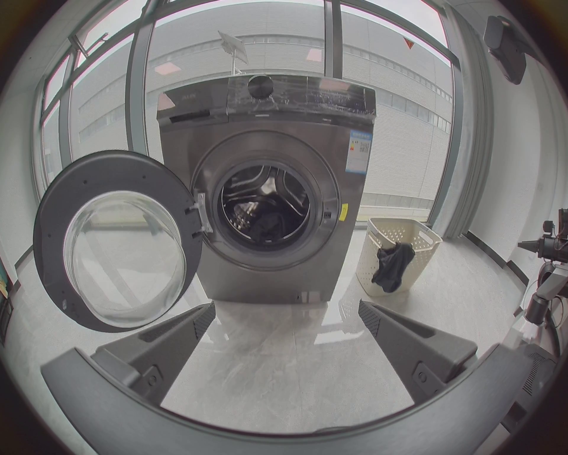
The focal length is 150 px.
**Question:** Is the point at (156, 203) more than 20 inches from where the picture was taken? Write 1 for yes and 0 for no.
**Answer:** 0

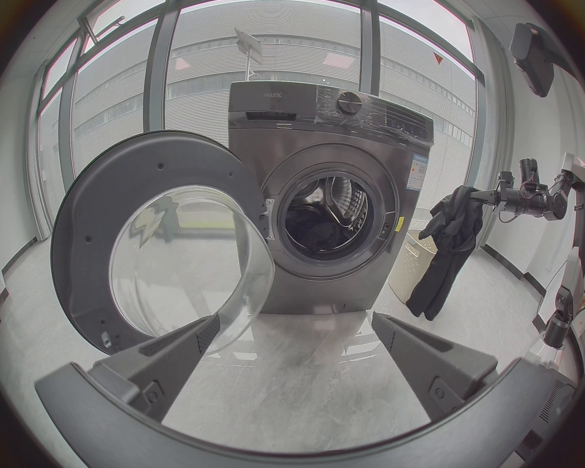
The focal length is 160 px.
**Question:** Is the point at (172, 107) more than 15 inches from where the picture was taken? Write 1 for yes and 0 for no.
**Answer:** 1

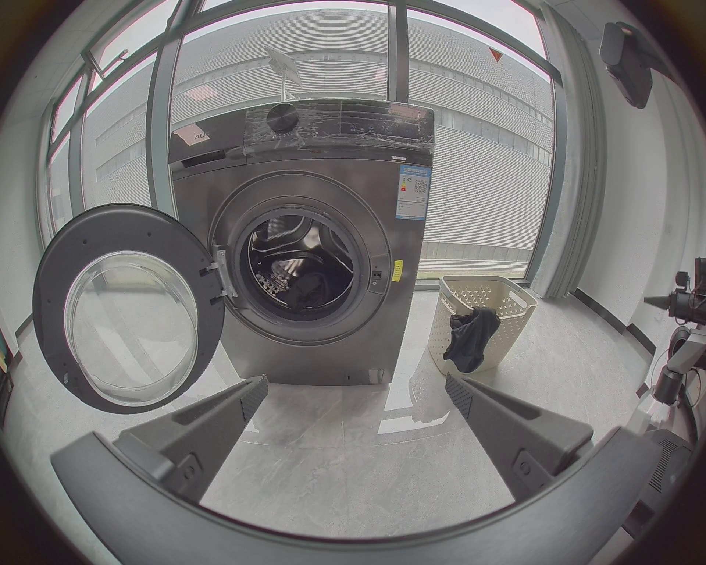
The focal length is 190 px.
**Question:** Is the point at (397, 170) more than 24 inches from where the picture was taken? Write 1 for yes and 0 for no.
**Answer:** 0

